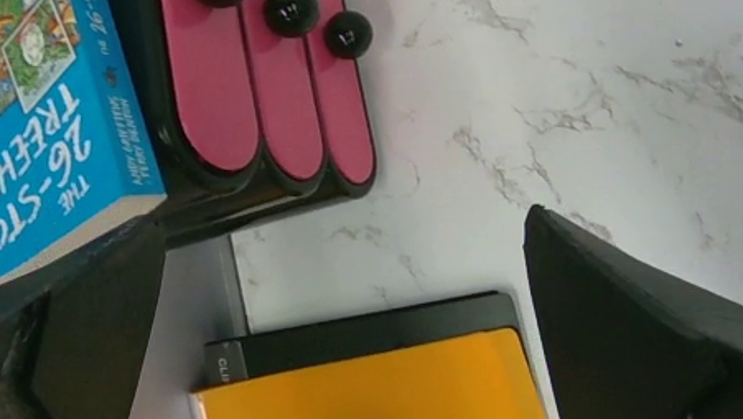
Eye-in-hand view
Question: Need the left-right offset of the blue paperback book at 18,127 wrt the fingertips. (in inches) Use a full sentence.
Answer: Lining my fingers up with the blue paperback book at 18,127 takes a sideways move of 5.5 in to the left.

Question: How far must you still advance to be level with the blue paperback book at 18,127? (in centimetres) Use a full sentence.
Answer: The approach-axis offset between the TCP and the blue paperback book at 18,127 is 10.0 cm.

